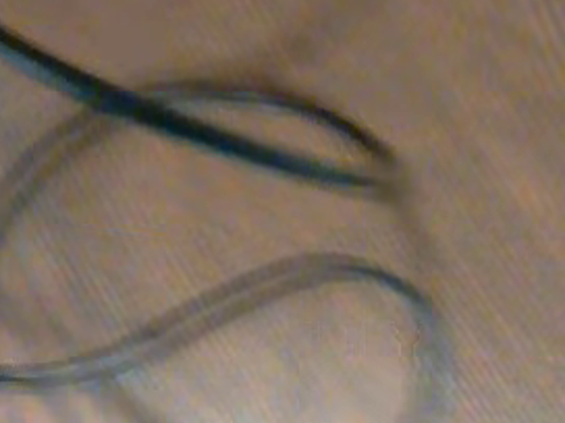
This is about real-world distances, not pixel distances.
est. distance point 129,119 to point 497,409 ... 122 mm
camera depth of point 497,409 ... 179 mm
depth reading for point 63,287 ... 172 mm
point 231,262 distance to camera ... 172 mm
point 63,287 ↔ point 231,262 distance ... 43 mm
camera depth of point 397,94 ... 167 mm
